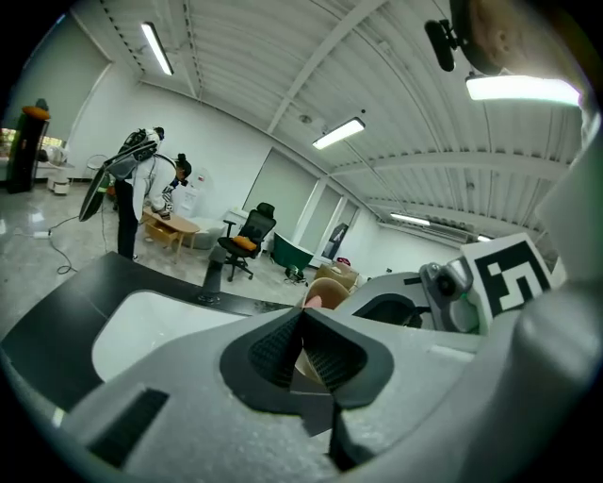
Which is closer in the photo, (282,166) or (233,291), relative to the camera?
(233,291)

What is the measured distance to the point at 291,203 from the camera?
12.412 ft

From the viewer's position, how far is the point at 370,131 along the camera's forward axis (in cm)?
181.9

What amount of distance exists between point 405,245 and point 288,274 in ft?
13.097

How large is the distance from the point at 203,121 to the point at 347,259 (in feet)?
17.164

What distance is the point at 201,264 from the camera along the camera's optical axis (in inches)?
70.26

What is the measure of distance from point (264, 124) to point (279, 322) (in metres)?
3.864

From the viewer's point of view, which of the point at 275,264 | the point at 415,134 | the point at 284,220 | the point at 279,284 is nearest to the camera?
the point at 415,134

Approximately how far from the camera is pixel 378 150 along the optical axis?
2151mm

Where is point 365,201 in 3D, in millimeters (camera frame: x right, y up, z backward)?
(2097, 1199, -4418)

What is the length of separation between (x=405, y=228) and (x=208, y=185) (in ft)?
18.924

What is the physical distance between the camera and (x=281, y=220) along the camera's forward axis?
148.13 inches

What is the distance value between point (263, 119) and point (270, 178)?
56.34 inches

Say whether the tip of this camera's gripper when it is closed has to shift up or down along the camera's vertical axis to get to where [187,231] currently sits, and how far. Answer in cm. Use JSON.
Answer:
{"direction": "up", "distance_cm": 12.7}

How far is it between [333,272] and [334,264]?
1.408 feet

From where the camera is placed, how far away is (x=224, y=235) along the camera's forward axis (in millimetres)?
2539

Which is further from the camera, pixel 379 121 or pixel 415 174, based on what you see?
pixel 415 174

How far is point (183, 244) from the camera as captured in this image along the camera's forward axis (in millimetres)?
1901

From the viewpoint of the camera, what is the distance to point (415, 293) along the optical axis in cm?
10.7

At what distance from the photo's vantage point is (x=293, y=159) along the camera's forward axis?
3471 millimetres

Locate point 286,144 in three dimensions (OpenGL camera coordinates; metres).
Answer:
(-0.358, 2.236, -3.071)

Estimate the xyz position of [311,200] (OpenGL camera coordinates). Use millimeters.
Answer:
(275, 1060, -3982)

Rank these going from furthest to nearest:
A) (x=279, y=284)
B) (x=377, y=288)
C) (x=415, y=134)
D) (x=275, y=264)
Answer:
(x=275, y=264) > (x=279, y=284) > (x=415, y=134) > (x=377, y=288)

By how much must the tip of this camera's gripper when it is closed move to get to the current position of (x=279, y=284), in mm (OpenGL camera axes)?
(-404, -777, -2325)

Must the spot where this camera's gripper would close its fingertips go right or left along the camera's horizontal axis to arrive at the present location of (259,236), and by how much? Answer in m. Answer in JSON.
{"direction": "left", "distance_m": 0.677}

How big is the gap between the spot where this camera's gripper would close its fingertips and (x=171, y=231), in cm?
200.5

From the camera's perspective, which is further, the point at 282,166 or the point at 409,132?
the point at 282,166
